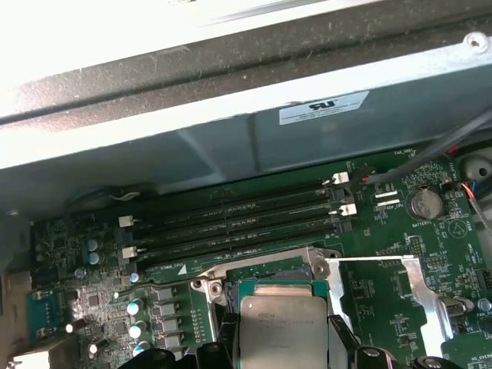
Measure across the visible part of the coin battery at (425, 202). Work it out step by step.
True size ~ 2.1 cm
Endpoints: (425, 189), (425, 219)
Size in the image = 219 - 189 = 30 px
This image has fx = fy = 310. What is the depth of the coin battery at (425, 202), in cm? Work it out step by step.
Distance = focal length * true size / size in the image = 310 * 2.1 / 30 = 21.7 cm
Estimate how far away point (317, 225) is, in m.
0.21
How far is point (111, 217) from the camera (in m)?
0.22
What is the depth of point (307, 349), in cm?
13.2
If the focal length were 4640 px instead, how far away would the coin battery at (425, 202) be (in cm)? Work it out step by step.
Distance = focal length * true size / size in the image = 4640 * 2.1 / 30 = 324.8 cm
